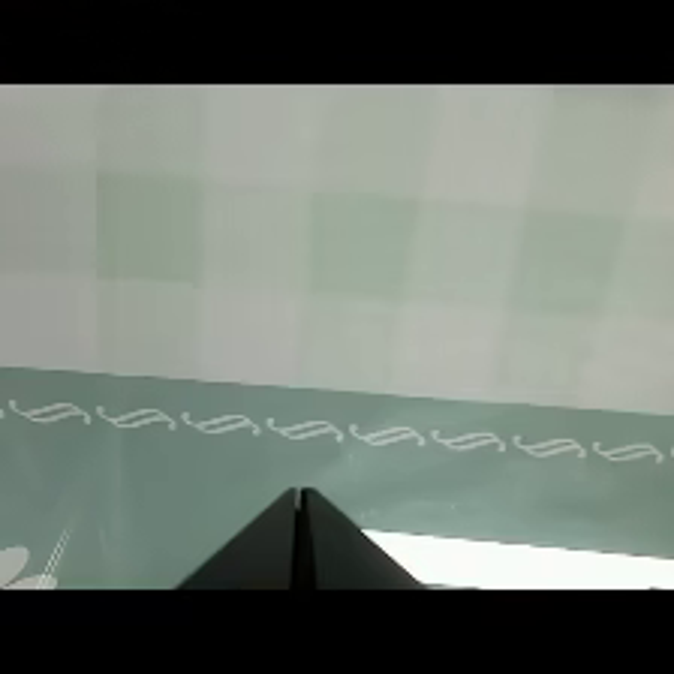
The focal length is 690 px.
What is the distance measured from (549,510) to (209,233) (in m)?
0.211

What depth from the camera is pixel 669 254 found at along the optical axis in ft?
0.946

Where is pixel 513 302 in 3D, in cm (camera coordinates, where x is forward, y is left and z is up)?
(29.6, -9.4, 3.1)

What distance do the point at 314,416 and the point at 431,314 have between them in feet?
0.228

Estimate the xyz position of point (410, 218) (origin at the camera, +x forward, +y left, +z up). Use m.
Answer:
(0.284, -0.049, 0.065)

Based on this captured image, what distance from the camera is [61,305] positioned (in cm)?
29.1

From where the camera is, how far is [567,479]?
0.335 meters

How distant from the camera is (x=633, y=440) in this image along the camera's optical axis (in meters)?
0.327

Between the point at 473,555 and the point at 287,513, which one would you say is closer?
the point at 287,513

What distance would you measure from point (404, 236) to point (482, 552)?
0.545ft

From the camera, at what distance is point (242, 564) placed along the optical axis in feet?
0.461

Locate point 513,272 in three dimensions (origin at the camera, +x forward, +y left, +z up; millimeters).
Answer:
(290, -93, 43)

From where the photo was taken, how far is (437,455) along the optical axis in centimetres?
32.7

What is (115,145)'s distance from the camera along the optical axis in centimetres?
26.9

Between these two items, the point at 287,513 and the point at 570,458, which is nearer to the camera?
the point at 287,513

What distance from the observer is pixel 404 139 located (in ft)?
0.894

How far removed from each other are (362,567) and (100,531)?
221 mm

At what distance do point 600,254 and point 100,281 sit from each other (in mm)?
208

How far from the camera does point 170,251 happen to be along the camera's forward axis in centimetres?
28.6

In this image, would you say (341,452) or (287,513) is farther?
(341,452)

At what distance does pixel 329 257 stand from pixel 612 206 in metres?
0.115
